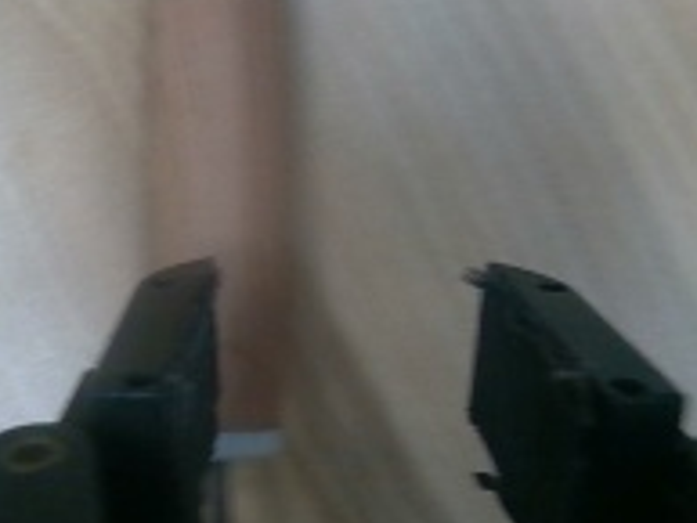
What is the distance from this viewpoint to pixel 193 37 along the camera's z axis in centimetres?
13.0

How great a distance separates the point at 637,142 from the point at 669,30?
22mm

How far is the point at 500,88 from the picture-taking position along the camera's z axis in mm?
152

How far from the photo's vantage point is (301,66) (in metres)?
0.147

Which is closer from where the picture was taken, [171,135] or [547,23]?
[171,135]

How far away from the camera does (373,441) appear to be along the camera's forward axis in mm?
146

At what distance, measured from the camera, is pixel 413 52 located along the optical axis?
0.493 feet

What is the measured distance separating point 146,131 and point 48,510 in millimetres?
93

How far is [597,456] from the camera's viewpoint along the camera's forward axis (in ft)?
0.242

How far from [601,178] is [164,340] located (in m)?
0.103

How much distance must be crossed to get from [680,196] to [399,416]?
0.068 metres

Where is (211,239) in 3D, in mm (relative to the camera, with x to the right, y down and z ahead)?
(-23, -4, 130)

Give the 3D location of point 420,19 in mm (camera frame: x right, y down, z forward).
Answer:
(13, -45, 151)

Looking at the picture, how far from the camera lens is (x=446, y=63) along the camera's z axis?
0.151 m

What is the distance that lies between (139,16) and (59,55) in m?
0.016

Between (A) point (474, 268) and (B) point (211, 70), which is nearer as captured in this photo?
(B) point (211, 70)

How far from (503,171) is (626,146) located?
0.080ft

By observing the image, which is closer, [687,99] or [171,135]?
[171,135]

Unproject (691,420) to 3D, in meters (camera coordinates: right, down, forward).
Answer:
(0.065, 0.030, 0.156)

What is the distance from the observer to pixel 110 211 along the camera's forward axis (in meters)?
0.141

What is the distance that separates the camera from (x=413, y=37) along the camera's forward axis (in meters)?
0.150
